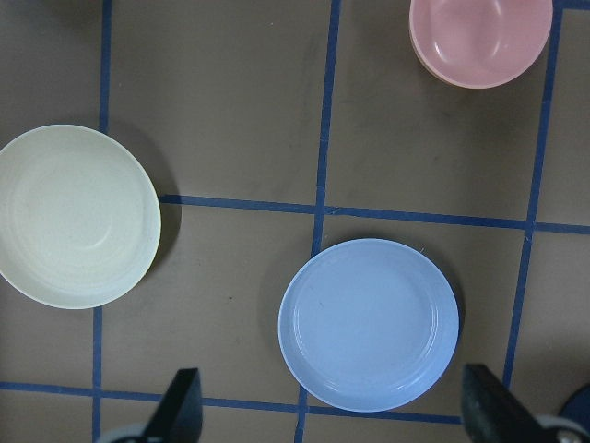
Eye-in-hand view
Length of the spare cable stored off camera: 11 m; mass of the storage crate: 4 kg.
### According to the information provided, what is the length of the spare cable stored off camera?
The spare cable stored off camera is 11 m long.

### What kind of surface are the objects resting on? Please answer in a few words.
A brownish-grey surface with dark blue grid lines

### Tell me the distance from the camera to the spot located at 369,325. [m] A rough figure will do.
0.49

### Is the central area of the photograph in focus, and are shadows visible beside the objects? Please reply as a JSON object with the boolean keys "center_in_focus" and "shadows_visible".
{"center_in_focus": true, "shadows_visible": true}

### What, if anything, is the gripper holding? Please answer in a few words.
Nothing

